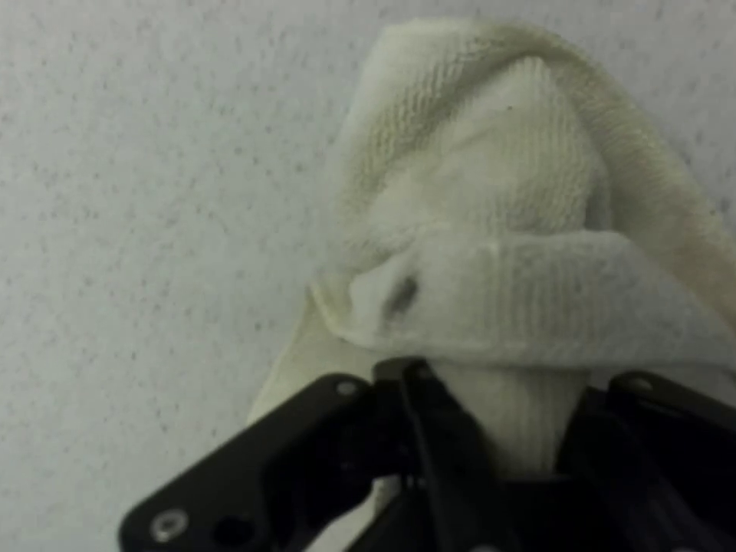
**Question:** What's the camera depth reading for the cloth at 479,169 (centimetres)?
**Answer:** 14.0

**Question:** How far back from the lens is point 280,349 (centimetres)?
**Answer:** 20.3

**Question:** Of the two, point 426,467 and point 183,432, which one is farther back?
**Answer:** point 183,432

